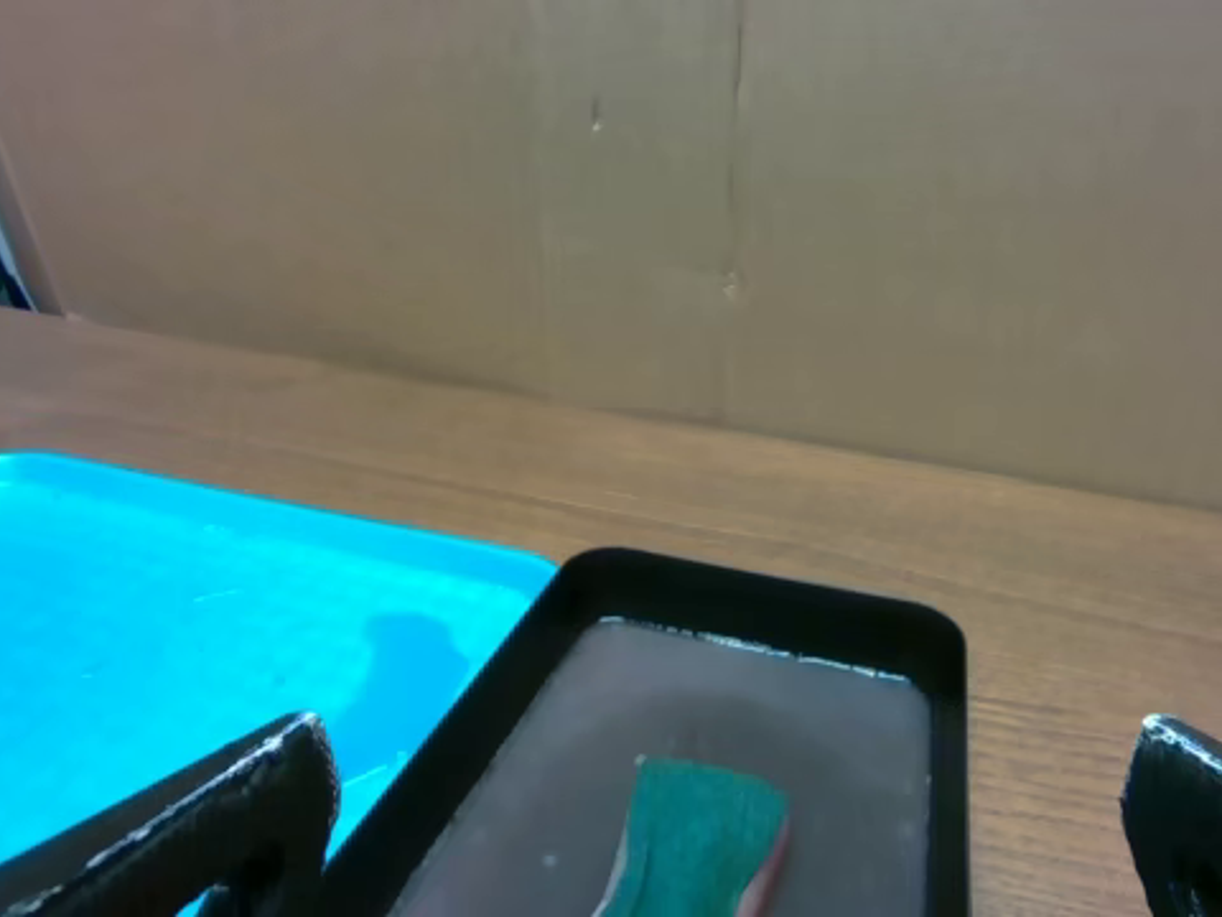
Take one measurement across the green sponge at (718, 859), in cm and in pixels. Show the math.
Actual span ~ 5.5 cm
Endpoints: (624, 832), (773, 876)
Span in pixels = sqrt((773 - 624)**2 + (876 - 832)**2) = 155 px
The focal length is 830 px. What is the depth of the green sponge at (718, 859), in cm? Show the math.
Distance from the camera = focal length * actual span / span in pixels = 830 * 5.5 / 155 = 29.5 cm
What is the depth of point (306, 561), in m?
0.446
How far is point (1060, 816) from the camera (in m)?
0.325
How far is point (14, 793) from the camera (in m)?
0.298
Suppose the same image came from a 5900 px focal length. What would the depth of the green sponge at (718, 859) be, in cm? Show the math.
Distance from the camera = focal length * actual span / span in pixels = 5900 * 5.5 / 155 = 209.4 cm
